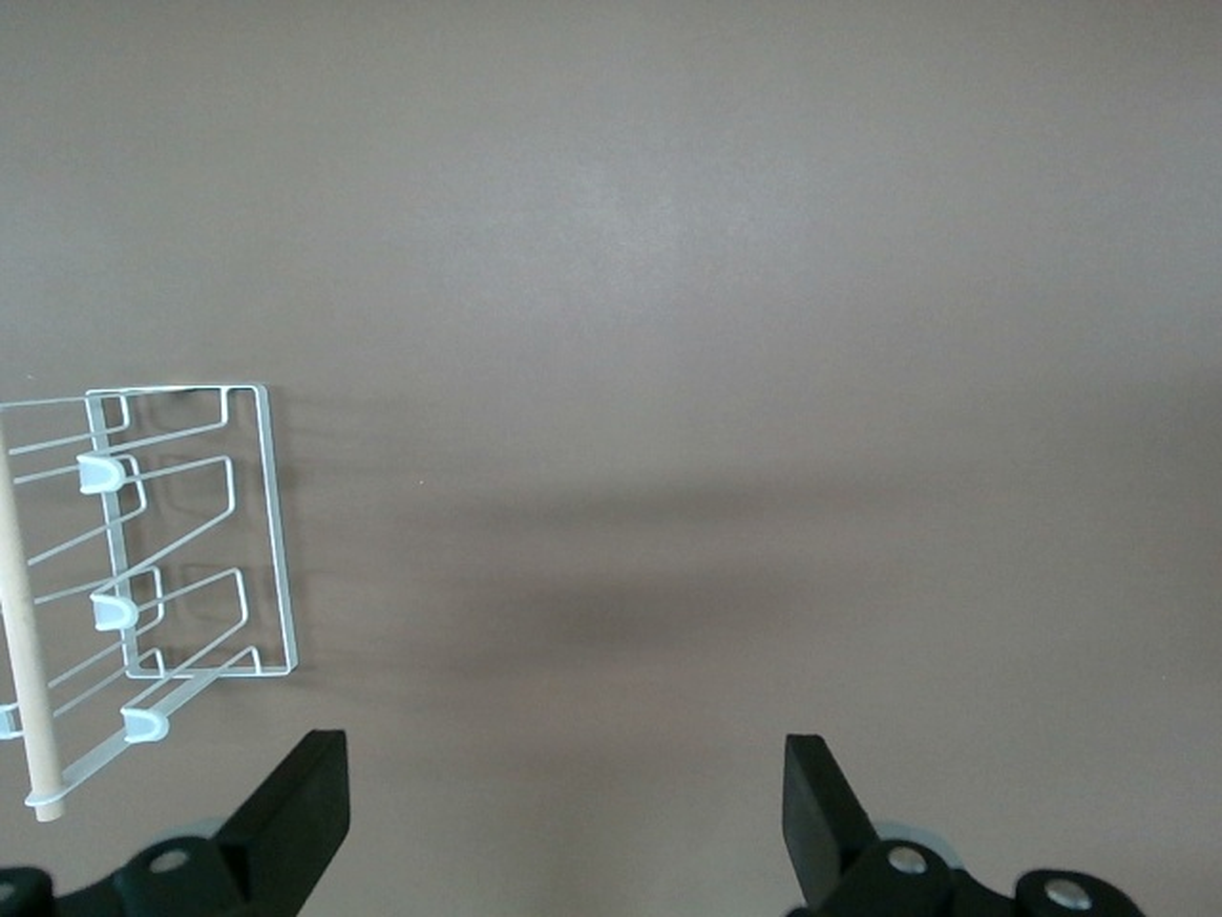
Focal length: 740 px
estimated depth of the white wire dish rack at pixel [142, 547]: 57.1 cm
